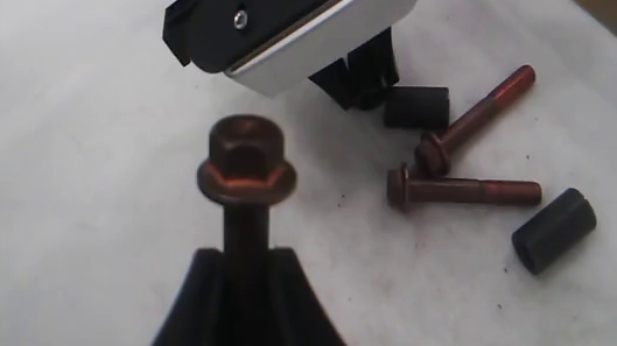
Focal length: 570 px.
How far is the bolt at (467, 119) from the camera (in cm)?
28.5
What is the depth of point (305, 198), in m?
0.280
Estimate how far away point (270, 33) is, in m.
0.161
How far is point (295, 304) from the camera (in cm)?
9.4
